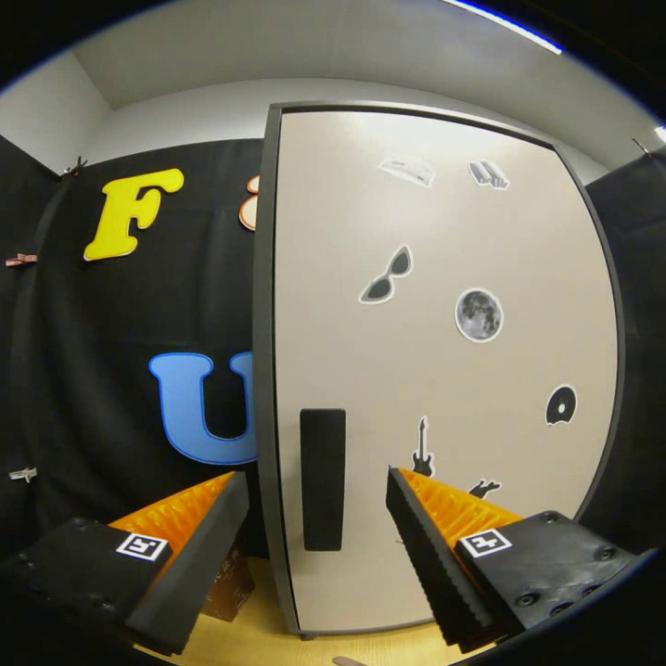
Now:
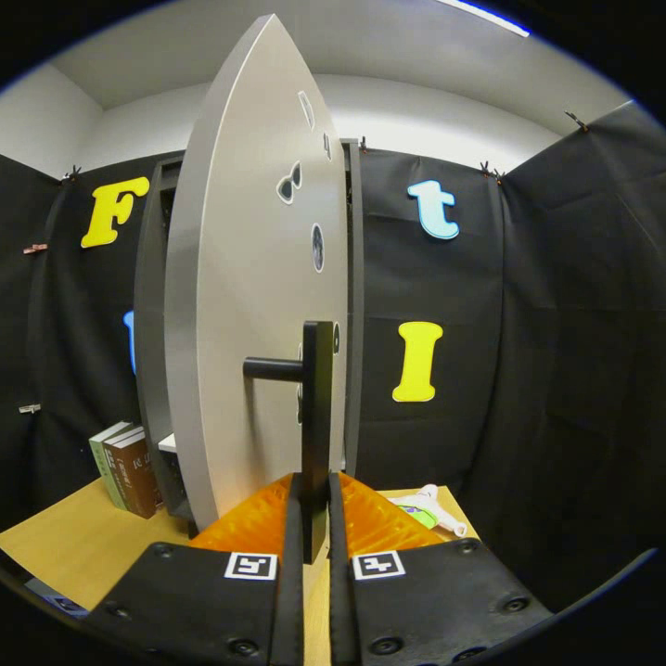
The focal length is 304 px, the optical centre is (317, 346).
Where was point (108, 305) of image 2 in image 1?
[115, 341]
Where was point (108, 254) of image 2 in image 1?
[117, 271]
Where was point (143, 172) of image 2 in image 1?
[173, 163]
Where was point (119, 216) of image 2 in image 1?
[140, 218]
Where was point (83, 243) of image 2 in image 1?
[87, 255]
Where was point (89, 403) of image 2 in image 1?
[97, 468]
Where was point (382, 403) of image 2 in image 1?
hidden
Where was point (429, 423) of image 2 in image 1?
hidden
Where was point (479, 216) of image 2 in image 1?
hidden
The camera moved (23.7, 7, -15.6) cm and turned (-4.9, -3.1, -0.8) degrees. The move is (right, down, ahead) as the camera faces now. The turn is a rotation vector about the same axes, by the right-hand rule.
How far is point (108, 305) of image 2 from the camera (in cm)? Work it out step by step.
Same point in image 1: (115, 341)
Lens distortion: too large to triangulate
Depth by eye ≈ 79.9 cm
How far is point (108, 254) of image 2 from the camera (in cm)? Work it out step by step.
Same point in image 1: (117, 271)
Lens distortion: too large to triangulate
Depth by eye ≈ 78.2 cm
